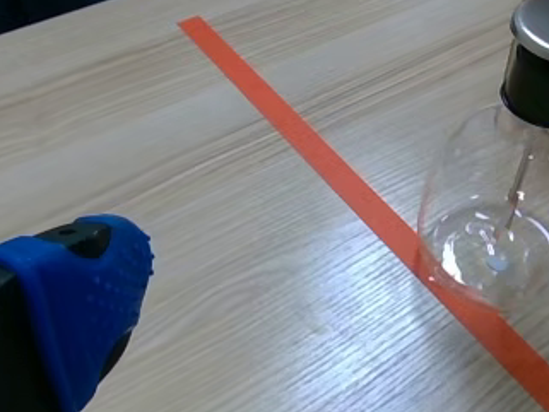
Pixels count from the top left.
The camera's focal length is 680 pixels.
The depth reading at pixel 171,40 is 525 millimeters.
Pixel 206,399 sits 329 millimeters from the camera.
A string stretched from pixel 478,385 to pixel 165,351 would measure 158 millimeters.
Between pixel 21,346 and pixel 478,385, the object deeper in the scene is pixel 478,385.
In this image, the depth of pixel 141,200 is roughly 417 millimeters.
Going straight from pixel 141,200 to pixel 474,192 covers 204 millimeters.
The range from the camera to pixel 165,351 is 348 millimeters.
